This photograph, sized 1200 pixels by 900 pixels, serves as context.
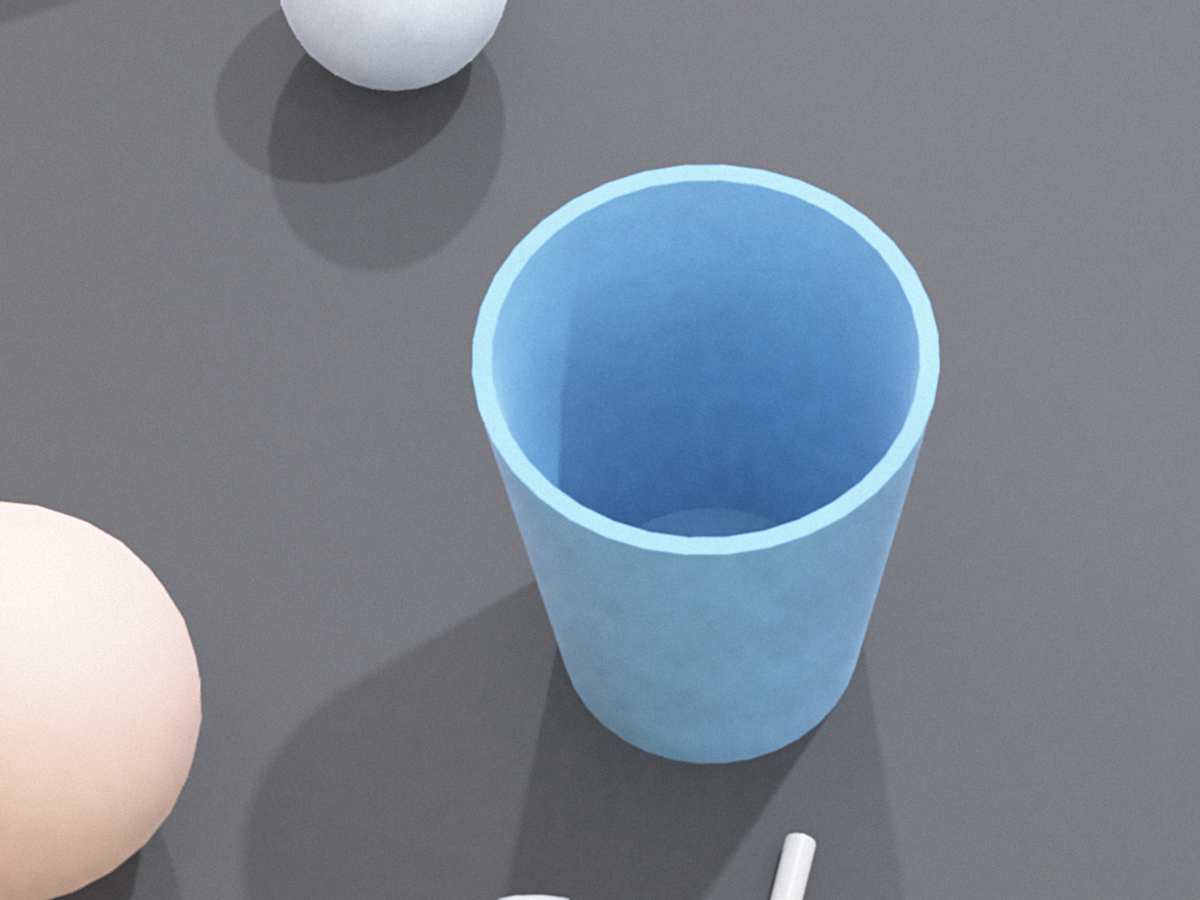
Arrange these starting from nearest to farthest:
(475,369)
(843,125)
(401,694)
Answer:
(475,369)
(401,694)
(843,125)

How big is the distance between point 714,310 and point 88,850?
13.8cm

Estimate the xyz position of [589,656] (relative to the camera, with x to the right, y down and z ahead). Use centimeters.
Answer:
(-0.2, 3.4, 82.0)

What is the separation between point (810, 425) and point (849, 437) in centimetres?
1.1

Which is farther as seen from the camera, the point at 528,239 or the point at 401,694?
the point at 401,694

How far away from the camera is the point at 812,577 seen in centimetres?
78.2

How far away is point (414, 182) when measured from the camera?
2.987ft

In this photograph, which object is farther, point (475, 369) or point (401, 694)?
point (401, 694)

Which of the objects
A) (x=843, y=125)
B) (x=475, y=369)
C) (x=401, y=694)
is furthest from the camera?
(x=843, y=125)

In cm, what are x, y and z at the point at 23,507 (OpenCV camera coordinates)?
(-9.5, 0.9, 81.1)

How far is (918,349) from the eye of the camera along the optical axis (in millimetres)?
784

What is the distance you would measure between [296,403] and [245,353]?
0.015 m

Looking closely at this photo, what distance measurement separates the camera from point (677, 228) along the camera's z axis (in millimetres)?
810

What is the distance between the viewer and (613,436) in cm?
84.3

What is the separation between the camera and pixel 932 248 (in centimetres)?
89.9

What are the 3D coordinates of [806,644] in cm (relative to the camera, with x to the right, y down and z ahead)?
(3.4, 3.2, 80.7)

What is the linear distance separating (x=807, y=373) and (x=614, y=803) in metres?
0.081

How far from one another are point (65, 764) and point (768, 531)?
0.120 m

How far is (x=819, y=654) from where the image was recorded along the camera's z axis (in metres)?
0.815

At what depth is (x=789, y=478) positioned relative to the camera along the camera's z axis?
85.3 cm

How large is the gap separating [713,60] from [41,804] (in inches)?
8.61

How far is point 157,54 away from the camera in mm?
928

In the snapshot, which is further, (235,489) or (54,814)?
(235,489)
